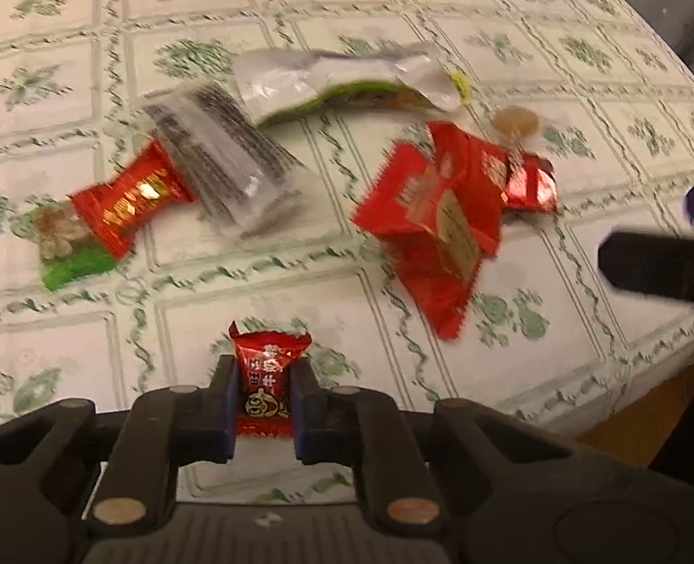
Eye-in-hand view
Which one is more in the foreground, the red-and-green candy at (109, 214) or the small brown sweet at (514, 119)? -> The red-and-green candy
Of the silver-green packet at (340, 87) and the small red candy at (269, 378), which lies nearer to the camera? -> The small red candy
Farther one, the grey packet at (224, 156) or the surface at (448, 407)? -> The grey packet at (224, 156)
Where along the depth axis is the surface at (458, 118), counting from the camera (millimetres)? -> Approx. 268 millimeters
Depth to the surface at (12, 399), please. In millimetres, please. -> Approx. 151 millimeters
Which one is less deep in the scene, the surface at (675, 156) or the surface at (330, 405)? -> The surface at (330, 405)
So how far away from us is the surface at (82, 136) in this picture (millimetres)? -> Approx. 209 millimeters
Distance of the surface at (268, 323) from the lens (millimetres)? -> Approx. 190 millimeters
